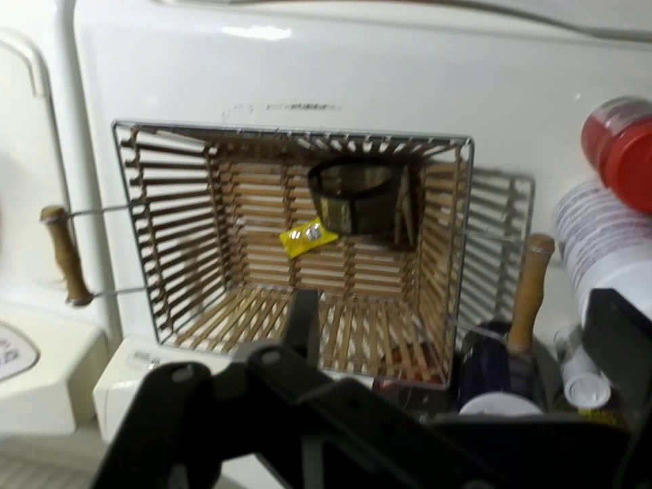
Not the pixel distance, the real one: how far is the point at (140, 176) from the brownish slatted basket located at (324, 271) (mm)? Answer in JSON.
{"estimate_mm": 224}
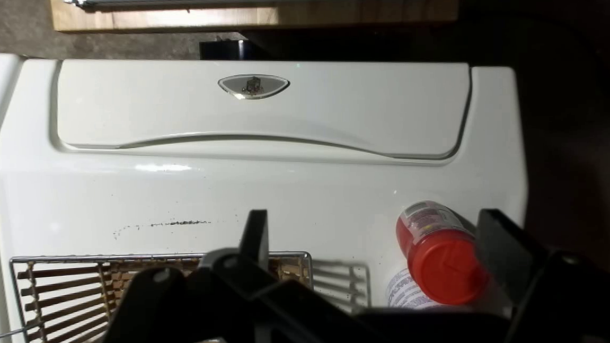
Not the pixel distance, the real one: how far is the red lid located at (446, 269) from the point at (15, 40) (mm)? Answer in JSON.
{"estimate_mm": 1484}
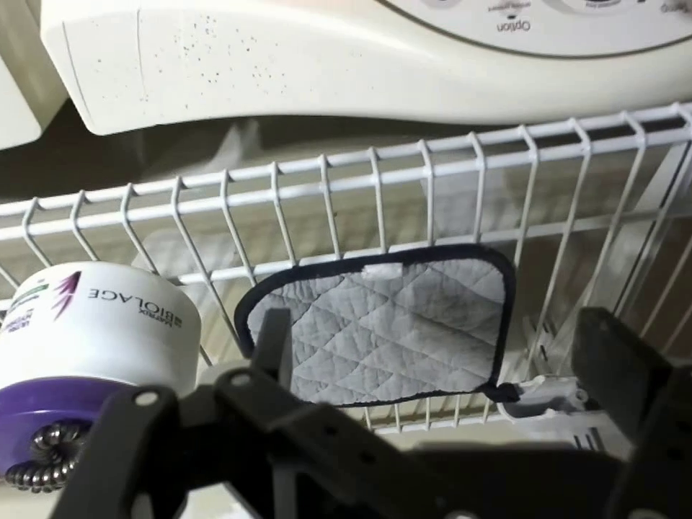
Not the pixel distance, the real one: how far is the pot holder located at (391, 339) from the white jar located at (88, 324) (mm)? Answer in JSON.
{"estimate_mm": 174}
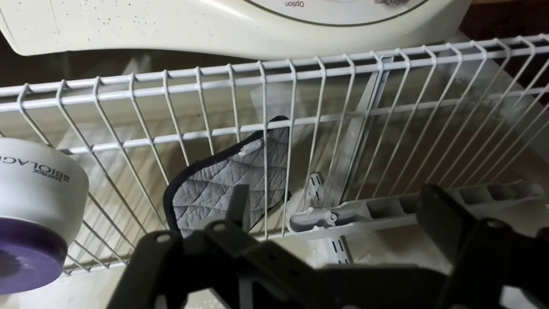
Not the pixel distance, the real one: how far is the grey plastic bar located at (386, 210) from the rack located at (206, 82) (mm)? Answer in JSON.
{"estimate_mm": 304}
